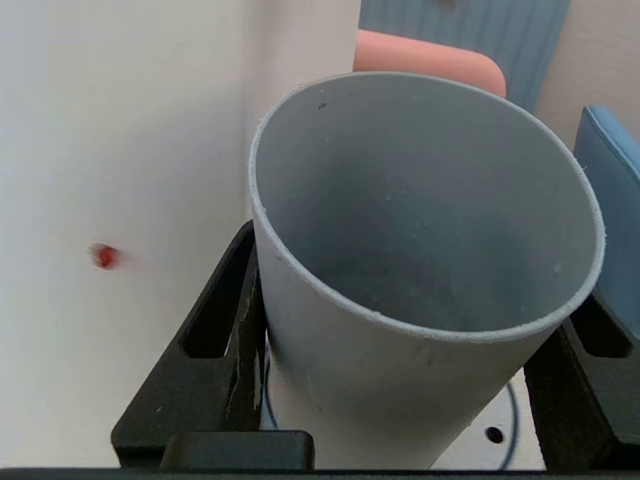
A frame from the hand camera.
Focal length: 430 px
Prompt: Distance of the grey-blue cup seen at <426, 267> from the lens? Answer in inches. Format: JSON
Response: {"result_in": 6.3}

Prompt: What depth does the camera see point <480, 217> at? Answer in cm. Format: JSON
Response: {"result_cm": 13.5}

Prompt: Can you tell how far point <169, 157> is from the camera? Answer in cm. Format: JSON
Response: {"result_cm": 13.8}

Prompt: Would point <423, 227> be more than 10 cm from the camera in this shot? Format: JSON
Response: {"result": true}

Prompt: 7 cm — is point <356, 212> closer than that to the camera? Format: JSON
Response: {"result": false}

